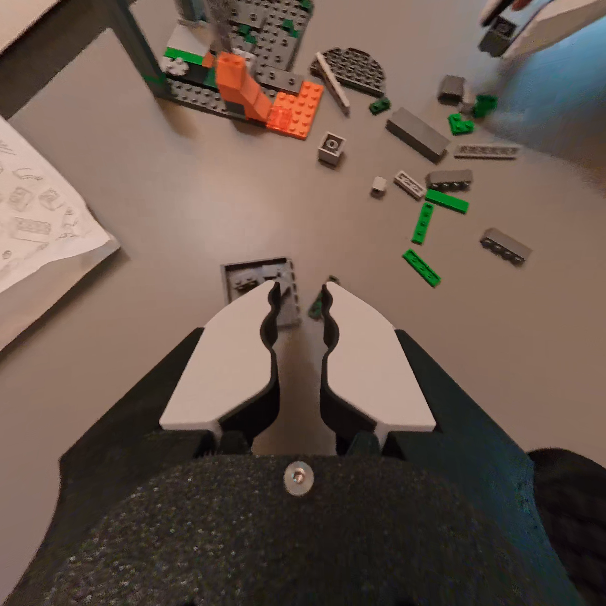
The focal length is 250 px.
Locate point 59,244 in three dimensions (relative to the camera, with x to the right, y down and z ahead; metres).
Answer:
(-0.159, -0.038, 0.166)

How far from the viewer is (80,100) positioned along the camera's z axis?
20.2cm

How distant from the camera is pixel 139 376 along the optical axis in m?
0.17

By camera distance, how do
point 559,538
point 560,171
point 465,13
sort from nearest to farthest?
1. point 559,538
2. point 560,171
3. point 465,13

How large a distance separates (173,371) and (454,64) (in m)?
0.31

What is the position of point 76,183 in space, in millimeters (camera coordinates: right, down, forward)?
(-171, -90, 192)

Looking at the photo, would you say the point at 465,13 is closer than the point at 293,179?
No

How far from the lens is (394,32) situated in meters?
0.22

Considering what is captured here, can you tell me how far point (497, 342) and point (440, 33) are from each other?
0.859 ft

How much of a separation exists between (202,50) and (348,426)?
287mm

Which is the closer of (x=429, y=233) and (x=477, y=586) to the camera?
(x=477, y=586)

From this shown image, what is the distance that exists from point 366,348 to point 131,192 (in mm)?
209

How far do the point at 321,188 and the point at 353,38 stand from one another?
14.0 centimetres

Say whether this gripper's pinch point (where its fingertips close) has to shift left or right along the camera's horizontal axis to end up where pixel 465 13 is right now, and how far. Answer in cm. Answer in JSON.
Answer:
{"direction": "right", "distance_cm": 14.2}

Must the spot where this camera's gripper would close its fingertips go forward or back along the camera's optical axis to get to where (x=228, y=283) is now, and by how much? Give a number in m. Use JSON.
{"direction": "forward", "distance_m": 0.038}

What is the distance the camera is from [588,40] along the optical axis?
0.22m

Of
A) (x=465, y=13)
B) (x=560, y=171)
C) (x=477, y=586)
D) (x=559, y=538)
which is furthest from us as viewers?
(x=465, y=13)

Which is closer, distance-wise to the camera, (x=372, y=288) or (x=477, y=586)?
(x=477, y=586)

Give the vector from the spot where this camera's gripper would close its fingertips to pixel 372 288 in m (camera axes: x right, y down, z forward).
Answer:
(0.052, -0.001, 0.040)

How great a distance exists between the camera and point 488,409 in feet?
0.56

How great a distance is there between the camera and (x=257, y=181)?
0.639 feet

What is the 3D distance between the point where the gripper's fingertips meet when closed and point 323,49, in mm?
216

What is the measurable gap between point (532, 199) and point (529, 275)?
0.06 meters

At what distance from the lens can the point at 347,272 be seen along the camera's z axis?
0.18 meters

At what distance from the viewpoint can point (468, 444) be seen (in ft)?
0.19

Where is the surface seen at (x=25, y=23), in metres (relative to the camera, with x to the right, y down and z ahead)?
(-0.226, -0.227, 0.207)

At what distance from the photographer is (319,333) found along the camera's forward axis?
17.8cm
